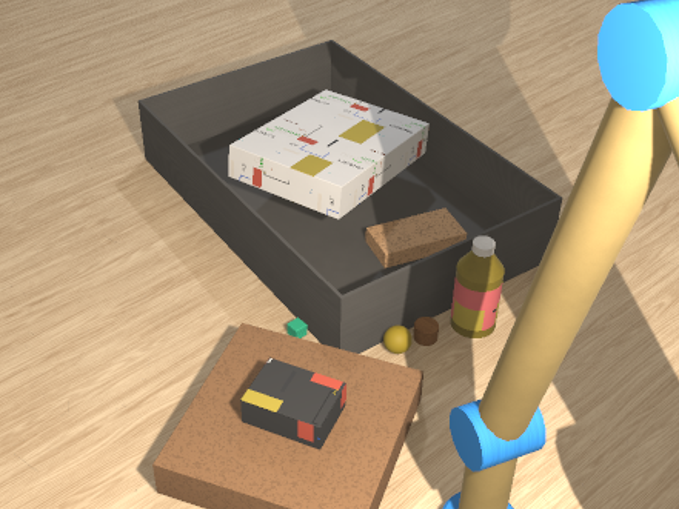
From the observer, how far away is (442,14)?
2.192 m

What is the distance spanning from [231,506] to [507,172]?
694mm

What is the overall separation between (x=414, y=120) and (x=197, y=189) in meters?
0.380

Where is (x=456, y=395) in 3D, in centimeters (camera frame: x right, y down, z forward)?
(15.5, 18.8, 131.7)

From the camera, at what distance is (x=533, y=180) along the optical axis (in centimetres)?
149.6

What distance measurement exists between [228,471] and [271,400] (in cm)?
9.6

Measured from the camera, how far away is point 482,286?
133.9 cm

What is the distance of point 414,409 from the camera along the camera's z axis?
127.7 centimetres

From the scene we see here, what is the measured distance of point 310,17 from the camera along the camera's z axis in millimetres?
2171

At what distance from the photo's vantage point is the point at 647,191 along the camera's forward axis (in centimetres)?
70.9

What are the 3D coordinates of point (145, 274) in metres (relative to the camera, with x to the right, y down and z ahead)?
(-0.296, 0.031, 1.494)

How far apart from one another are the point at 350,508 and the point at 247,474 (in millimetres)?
127

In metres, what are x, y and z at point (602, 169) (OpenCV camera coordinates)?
(0.186, -0.060, 0.698)

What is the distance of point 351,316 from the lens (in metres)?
1.316

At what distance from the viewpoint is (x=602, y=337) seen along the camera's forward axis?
1408 mm

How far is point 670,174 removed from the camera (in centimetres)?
172.4
